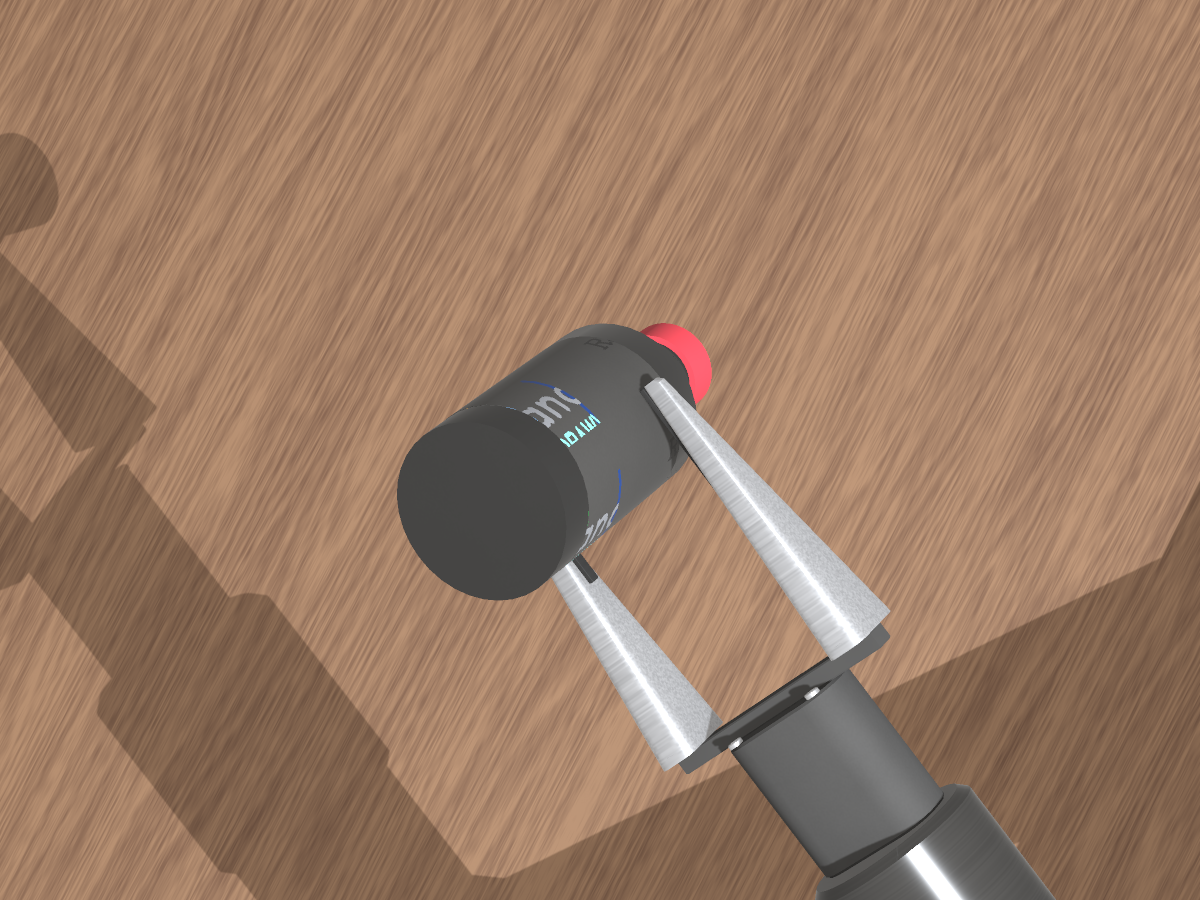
### Compute the norm of the vector from the bottle seen at (x=547, y=458) to point (x=498, y=886).
(A) 243cm
(B) 102cm
(C) 157cm
(B) 102cm

### Compute the depth of point (x=1156, y=330) in camera coordinates.
(A) 117cm
(B) 338cm
(C) 199cm
(D) 574cm
(C) 199cm

### In terms of distance from the camera, by what margin does point (x=498, y=886) exceed the bottle seen at (x=547, y=458)?
(A) 98cm
(B) 47cm
(C) 23cm
(A) 98cm

